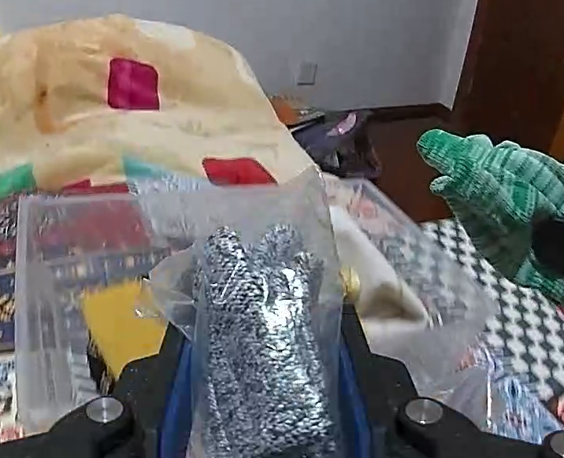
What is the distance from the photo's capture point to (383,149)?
2.00 meters

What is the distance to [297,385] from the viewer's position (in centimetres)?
10.2

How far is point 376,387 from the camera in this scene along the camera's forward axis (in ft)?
0.29

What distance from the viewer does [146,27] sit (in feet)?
2.51

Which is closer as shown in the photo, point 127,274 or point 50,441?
point 50,441

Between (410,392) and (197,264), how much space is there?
0.06 metres

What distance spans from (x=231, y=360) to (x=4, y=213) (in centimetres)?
39.7

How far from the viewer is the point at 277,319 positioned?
0.11 m

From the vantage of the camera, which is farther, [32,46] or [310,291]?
[32,46]

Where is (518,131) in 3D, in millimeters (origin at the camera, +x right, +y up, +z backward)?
(1081, 427, -1988)

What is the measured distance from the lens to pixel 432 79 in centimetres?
226.0

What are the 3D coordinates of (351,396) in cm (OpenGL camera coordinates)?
(1.4, -3.3, -9.0)

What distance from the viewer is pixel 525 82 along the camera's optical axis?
74.32 inches

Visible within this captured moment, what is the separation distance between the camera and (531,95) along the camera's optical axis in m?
1.88

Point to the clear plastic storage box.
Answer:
(61, 286)

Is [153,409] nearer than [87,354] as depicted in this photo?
Yes

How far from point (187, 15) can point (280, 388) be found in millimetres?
1619

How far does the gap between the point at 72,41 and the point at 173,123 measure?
0.22 metres
